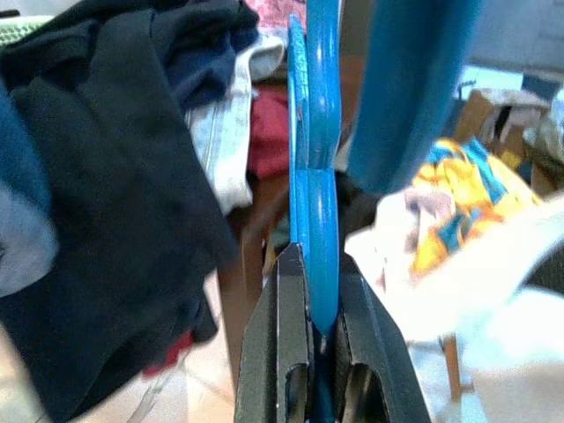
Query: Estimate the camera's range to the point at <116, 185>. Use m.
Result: Looks like 0.267 metres.
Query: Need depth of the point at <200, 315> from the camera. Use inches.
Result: It's roughly 14.7 inches from the lens.
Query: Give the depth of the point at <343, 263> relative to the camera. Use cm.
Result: 8.9 centimetres or so.
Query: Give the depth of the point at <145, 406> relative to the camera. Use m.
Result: About 0.854 metres.
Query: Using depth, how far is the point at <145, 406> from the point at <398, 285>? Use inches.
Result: About 29.6 inches apart.
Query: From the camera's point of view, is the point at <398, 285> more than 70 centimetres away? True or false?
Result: False.
